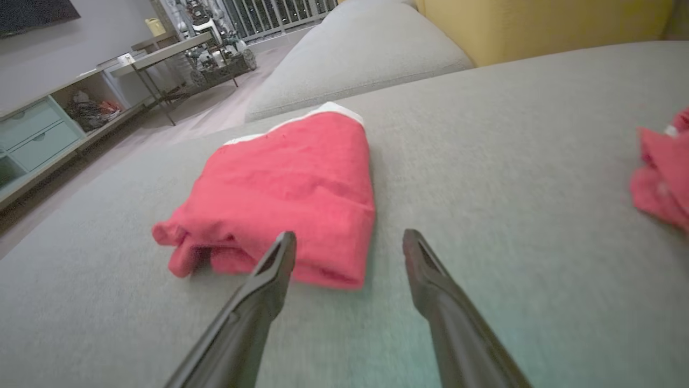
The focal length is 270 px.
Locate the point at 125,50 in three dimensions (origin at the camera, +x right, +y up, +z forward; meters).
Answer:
(-2.154, 1.619, 2.499)

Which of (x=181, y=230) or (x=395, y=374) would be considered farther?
(x=181, y=230)

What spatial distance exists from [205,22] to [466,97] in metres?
3.089

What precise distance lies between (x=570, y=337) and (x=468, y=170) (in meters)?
0.128

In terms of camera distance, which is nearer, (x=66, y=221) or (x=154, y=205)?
(x=154, y=205)

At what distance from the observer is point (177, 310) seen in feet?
0.643

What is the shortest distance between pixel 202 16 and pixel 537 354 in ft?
10.826

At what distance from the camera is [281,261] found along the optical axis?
0.298 feet

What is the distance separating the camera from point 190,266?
201 millimetres

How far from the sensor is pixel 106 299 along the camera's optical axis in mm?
223

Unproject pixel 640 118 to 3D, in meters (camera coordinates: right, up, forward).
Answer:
(0.244, 0.080, 0.206)

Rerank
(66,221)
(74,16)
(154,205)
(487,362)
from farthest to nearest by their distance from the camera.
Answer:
(74,16)
(66,221)
(154,205)
(487,362)

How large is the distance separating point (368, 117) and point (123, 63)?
2334 mm

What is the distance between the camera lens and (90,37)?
2199mm

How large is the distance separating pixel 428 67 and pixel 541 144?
0.426m

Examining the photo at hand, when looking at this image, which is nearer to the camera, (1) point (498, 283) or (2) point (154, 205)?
(1) point (498, 283)

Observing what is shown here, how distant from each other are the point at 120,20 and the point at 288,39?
1.826 meters

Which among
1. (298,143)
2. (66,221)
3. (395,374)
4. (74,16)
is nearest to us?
(395,374)

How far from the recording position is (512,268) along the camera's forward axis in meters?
0.153

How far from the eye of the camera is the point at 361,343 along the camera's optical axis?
0.492ft

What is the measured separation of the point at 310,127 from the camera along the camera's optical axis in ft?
0.740

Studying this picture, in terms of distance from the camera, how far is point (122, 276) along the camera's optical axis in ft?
0.771

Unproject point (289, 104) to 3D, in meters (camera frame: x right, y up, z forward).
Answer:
(-0.126, 0.255, 0.606)
